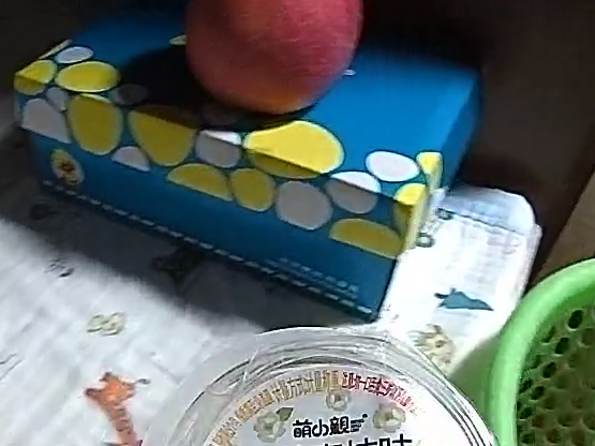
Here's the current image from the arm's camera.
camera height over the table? 26.0 centimetres
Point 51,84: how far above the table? 8.1 centimetres
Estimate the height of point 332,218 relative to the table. 6.5 centimetres
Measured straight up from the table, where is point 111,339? 0.0 centimetres
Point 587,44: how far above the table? 12.3 centimetres
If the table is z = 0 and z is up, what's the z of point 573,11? 14.0 centimetres
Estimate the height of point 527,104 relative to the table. 7.0 centimetres
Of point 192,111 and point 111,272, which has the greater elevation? Point 192,111
